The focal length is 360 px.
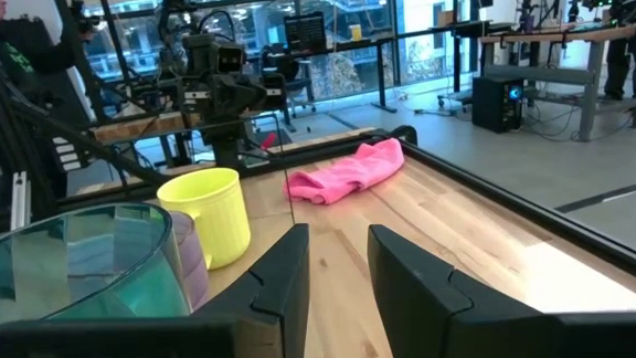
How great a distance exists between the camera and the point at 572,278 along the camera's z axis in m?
0.372

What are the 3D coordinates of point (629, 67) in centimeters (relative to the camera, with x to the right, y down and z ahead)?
(275.3, -97.9, 317.0)

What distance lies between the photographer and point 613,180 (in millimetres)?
2312

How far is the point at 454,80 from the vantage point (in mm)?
4466

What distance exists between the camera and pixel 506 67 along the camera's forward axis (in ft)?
11.383

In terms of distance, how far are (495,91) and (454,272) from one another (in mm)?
3735

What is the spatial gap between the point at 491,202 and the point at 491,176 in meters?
2.298

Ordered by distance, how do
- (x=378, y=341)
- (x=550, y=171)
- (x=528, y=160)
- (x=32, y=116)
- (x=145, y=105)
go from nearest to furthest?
(x=378, y=341) → (x=32, y=116) → (x=145, y=105) → (x=550, y=171) → (x=528, y=160)

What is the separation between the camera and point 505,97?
3300 mm

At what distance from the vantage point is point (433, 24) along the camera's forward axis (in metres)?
4.353

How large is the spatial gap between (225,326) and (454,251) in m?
0.449

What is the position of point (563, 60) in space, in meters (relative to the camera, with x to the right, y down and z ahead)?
(2.198, -1.062, 3.206)

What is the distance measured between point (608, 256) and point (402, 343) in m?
0.426

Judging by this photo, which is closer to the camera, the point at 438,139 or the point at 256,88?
the point at 256,88

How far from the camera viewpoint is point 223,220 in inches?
14.60

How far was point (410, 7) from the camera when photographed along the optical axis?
4.272 metres

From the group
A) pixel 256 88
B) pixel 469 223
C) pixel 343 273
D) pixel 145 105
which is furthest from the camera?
pixel 145 105

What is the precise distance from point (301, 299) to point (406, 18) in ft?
15.681

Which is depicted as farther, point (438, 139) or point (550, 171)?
point (438, 139)

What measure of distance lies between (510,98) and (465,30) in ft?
3.273

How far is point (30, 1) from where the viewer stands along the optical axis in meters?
2.944

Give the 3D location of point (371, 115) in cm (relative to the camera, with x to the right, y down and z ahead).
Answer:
(63.0, -75.1, 425.8)

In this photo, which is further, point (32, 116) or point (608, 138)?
point (608, 138)
